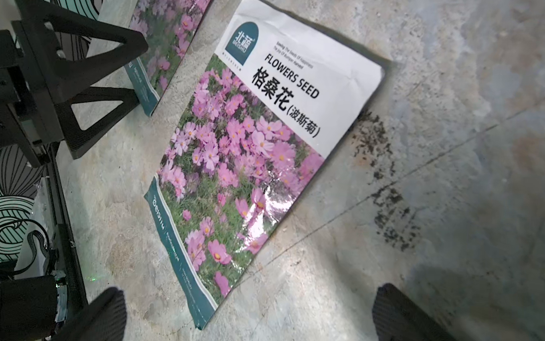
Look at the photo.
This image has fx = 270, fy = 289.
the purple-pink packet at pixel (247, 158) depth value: 0.156 m
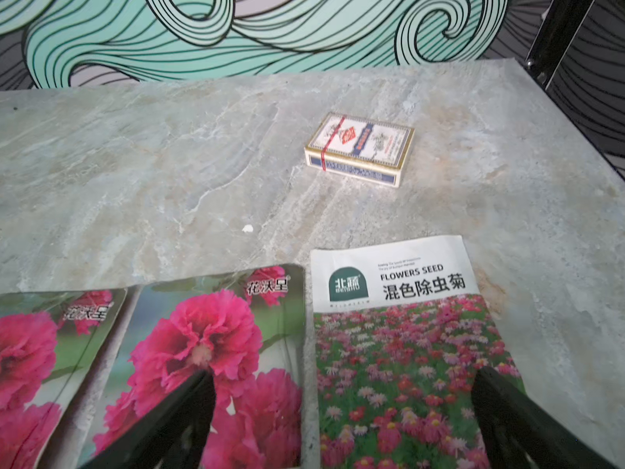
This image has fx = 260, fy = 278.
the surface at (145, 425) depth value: 0.075 m
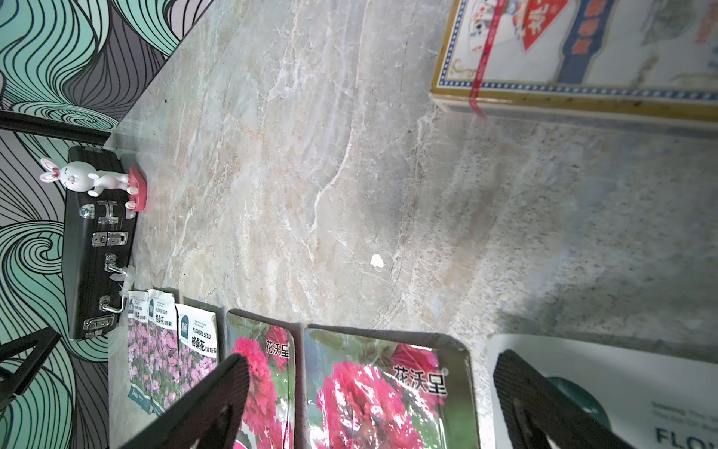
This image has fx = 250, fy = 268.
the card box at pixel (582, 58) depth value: 0.082 m
